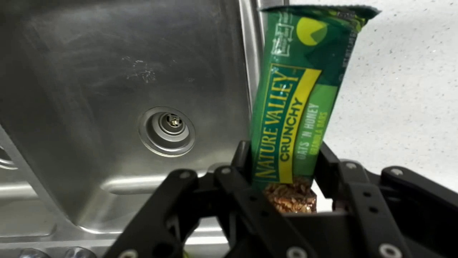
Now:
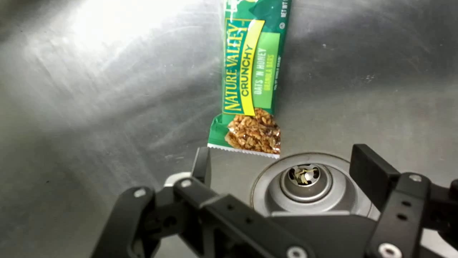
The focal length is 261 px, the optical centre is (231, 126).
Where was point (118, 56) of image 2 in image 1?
[78, 38]
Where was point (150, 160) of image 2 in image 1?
[87, 92]
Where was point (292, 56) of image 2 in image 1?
[161, 61]
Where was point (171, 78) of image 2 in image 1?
[103, 55]
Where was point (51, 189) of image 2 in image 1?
[32, 94]
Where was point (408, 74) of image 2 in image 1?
[208, 81]
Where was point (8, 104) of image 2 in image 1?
[16, 48]
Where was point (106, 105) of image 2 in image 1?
[67, 59]
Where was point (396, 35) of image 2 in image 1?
[202, 64]
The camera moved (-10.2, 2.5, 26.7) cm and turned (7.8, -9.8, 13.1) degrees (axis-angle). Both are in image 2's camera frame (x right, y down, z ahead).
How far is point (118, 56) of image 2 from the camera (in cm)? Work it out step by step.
Same point in image 1: (78, 38)
Lens distortion: small
Corrected for the turn = (78, 38) rotated by (-7.8, 9.8, -13.1) degrees = (126, 109)
Parallax in y = 109 - 56 = 53 px
Pixels from centre = 109 - 126 = -17 px
Depth = (focal length * move down - pixels from centre * move ahead) / parallax = (261 * 2.5 - (-17) * 26.7) / 53 = (652.5 - (-453.9)) / 53 = 1106.4 / 53 = 20.9 cm
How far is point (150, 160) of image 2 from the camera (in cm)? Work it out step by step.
Same point in image 1: (87, 92)
Lens distortion: small
Corrected for the turn = (87, 92) rotated by (-7.8, 9.8, -13.1) degrees = (141, 155)
Parallax in x = 141 - 150 = -9 px, too small to triangulate
Estimated depth: about 24.7 cm
